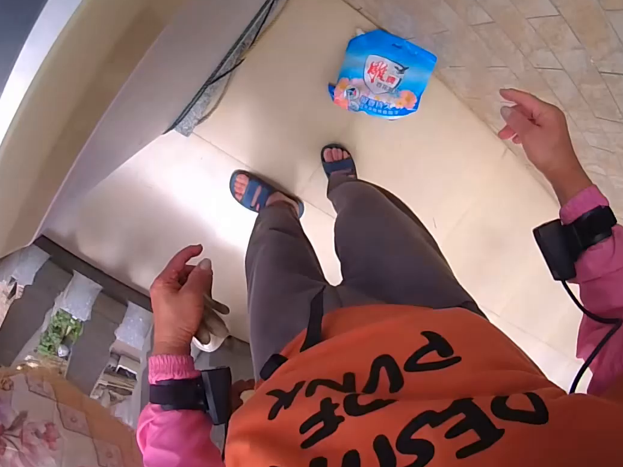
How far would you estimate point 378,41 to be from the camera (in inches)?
39.63

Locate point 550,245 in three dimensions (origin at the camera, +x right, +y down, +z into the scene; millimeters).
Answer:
(270, 20, 356)

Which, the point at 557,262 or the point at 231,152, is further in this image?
the point at 231,152

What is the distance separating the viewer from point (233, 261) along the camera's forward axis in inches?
49.40

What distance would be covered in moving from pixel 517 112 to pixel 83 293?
134.9cm

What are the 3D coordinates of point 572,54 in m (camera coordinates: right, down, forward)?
(0.488, -0.319, 0.499)

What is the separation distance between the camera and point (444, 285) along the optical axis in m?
0.490

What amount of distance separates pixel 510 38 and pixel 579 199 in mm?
485

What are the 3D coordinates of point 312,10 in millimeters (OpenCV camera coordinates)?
(0, -648, 940)

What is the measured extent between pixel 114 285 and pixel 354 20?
120.0 cm

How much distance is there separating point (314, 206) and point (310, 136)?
0.254 metres

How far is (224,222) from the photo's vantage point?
1199mm

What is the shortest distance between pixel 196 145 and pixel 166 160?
0.373 feet

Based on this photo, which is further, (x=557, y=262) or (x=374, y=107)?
(x=374, y=107)

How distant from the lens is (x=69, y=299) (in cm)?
112.0

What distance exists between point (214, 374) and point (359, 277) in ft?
0.932

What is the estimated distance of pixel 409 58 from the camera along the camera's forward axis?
102.8cm

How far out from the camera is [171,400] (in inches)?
14.30

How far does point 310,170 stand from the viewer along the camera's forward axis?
46.37 inches

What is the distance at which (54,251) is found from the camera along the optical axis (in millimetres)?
1106
